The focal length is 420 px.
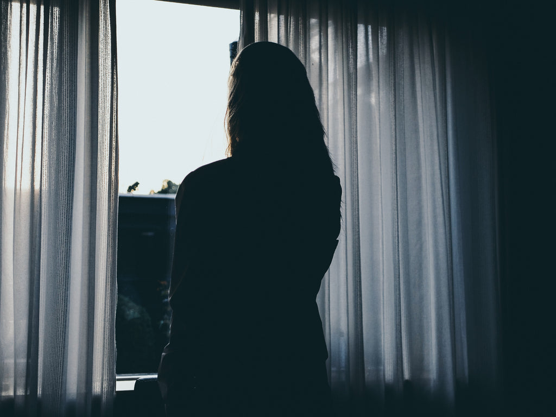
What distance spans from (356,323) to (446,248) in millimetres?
555

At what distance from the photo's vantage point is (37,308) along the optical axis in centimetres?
156

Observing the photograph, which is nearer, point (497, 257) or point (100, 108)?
point (100, 108)

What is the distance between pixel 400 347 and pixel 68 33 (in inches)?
74.7

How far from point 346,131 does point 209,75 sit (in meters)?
0.70

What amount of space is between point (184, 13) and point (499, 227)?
1828 mm

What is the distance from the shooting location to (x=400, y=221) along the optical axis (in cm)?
194

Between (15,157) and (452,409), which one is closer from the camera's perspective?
(15,157)

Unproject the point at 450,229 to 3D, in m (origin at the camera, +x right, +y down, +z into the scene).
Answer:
(0.80, 0.10, 1.98)

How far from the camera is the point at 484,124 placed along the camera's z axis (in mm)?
2113

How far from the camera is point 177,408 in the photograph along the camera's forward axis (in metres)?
0.75

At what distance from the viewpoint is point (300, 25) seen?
1.90 m

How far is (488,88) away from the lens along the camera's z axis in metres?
2.14

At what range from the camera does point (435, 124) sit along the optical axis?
2.02 metres

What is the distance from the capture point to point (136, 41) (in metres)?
1.93

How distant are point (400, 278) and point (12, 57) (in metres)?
1.83

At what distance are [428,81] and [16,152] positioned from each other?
5.93ft

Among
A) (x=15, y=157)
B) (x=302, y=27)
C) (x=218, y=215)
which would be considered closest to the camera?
(x=218, y=215)

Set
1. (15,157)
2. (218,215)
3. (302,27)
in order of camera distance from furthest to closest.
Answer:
1. (302,27)
2. (15,157)
3. (218,215)

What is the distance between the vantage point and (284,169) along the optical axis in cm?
81

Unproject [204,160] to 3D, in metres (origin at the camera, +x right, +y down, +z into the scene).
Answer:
(-0.31, -0.20, 1.78)

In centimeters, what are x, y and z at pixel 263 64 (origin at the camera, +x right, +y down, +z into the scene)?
(-3, -30, 88)

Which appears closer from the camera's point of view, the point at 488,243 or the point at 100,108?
the point at 100,108
